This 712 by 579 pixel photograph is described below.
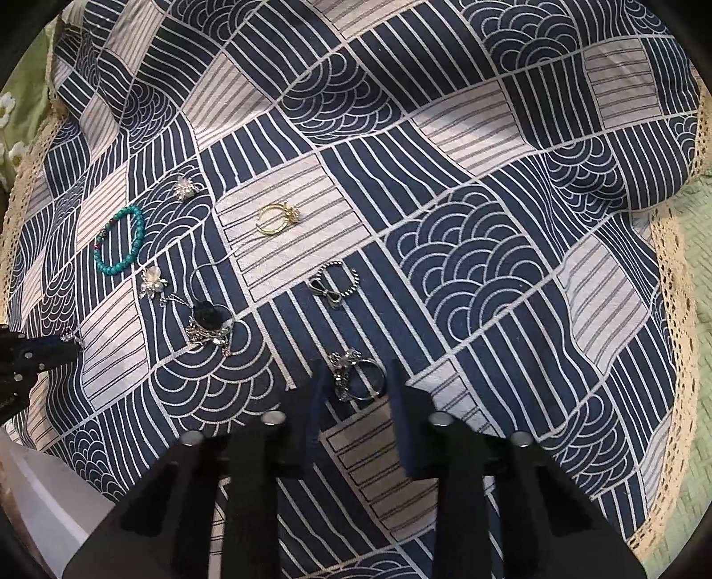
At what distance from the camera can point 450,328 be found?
131mm

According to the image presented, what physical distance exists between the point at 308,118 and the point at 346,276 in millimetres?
133

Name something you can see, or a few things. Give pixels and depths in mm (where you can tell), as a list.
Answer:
- gold ring [276,218]
- soft navy-and-white patterned cloth [445,187]: 150 mm
- green daisy-print fabric [9,111]

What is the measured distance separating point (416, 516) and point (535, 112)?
0.264m

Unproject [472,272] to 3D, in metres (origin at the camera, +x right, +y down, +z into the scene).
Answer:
(0.064, -0.013, 0.137)

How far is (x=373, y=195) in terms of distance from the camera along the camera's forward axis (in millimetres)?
153

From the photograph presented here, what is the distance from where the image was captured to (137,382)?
4.73 inches

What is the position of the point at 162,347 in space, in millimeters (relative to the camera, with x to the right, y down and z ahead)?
(-110, 29, 127)

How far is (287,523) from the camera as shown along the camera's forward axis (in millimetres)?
101

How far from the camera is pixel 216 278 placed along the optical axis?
0.139 meters

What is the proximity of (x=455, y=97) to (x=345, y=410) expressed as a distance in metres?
0.206

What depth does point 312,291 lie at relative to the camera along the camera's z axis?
0.138m

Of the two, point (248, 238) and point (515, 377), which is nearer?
point (515, 377)

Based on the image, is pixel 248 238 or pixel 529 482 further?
pixel 248 238

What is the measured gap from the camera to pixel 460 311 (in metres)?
0.133

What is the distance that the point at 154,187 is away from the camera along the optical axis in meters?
0.163
